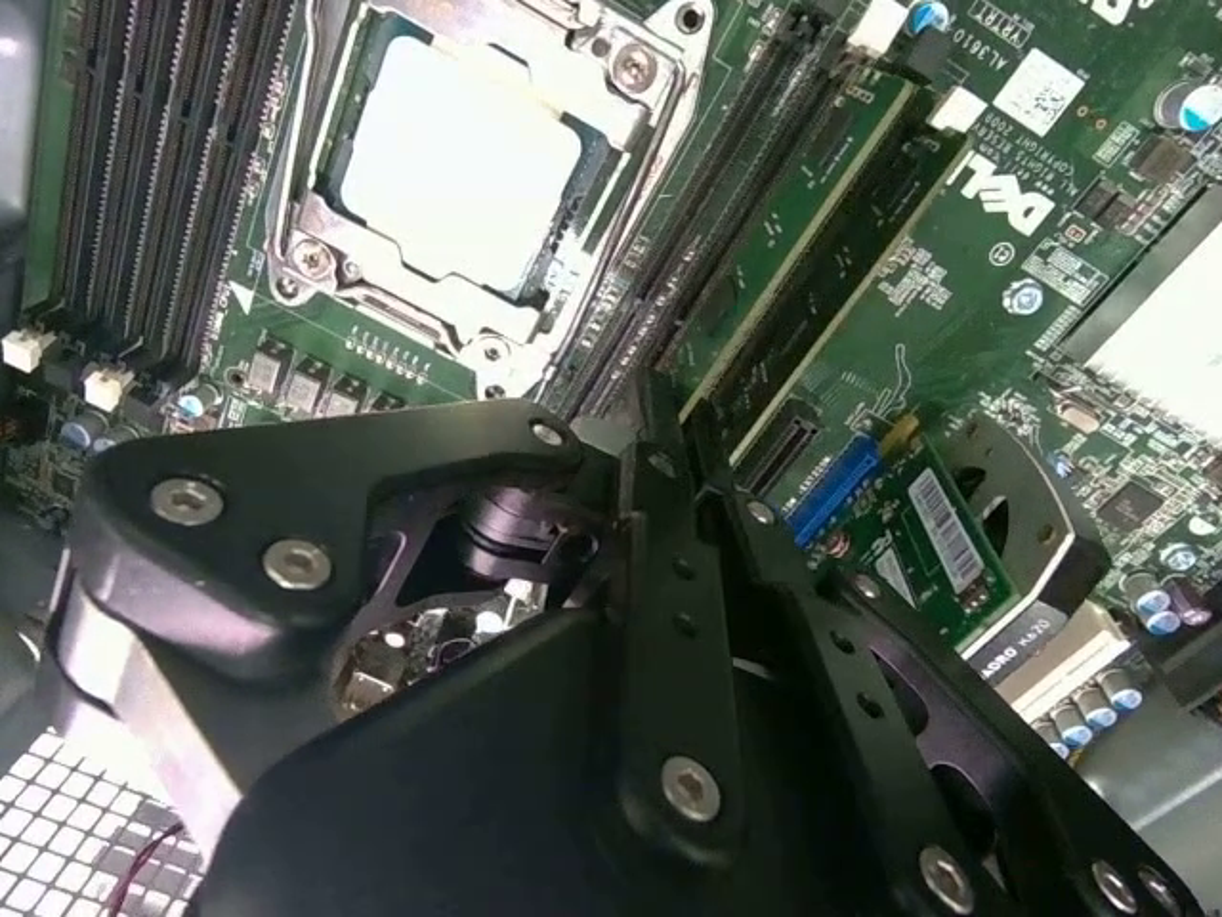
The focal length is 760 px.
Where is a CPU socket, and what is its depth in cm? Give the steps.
Location: (482, 163)
Endpoints: (283, 142), (646, 207)
Span in pixels = sqrt((646 - 283)^2 + (207 - 142)^2) = 369 px
Actual span: about 8.0 cm
Distance = focal length * actual span / span in pixels = 760 * 8.0 / 369 = 16.5 cm
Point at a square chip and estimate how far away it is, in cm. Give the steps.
Location: (1127, 511)
Endpoints: (1112, 525), (1147, 489)
Span in pixels = sqrt((1147 - 1112)^2 + (525 - 489)^2) = 50 px
Actual span: about 1.2 cm
Distance = focal length * actual span / span in pixels = 760 * 1.2 / 50 = 18.2 cm
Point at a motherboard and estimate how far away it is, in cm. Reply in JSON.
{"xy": [978, 348], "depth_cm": 17.3}
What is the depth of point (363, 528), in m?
0.080
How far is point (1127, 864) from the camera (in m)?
0.084
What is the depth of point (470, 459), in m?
0.101
